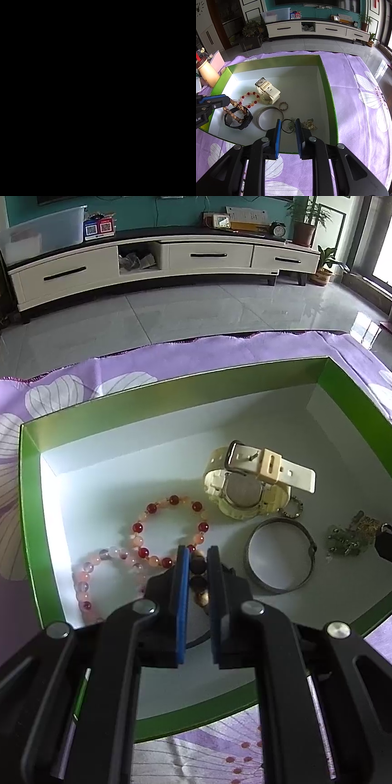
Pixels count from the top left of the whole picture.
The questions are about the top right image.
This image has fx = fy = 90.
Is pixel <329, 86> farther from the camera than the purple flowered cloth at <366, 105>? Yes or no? no
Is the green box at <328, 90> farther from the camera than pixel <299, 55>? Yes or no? no
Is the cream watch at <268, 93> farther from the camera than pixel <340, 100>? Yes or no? no
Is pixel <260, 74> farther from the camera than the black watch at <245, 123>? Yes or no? yes
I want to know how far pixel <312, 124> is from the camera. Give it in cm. 17.3cm
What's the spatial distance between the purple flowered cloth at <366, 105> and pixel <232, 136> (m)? 0.351m
